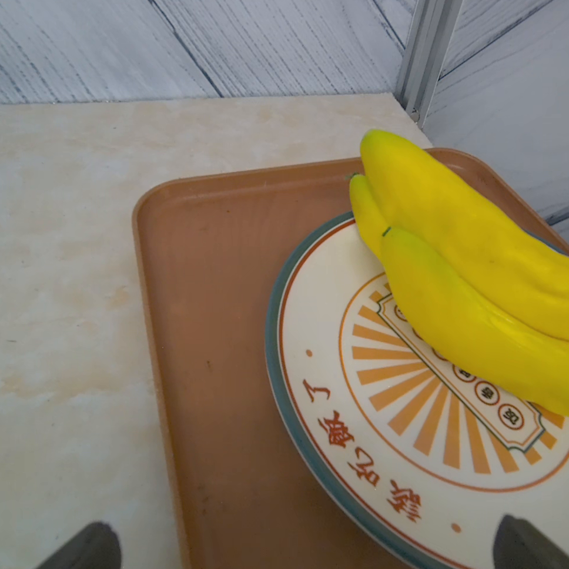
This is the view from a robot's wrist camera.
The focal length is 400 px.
- gripper-frame in-plane gripper move to the brown tray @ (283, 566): 0.4 inches left, 2.3 inches down
- the patterned plate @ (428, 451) L/R of the jaws: right
- remaining stroke from the jaw tips to the brown tray: 1.0 inches
- camera-to-patterned plate distance: 6.5 inches
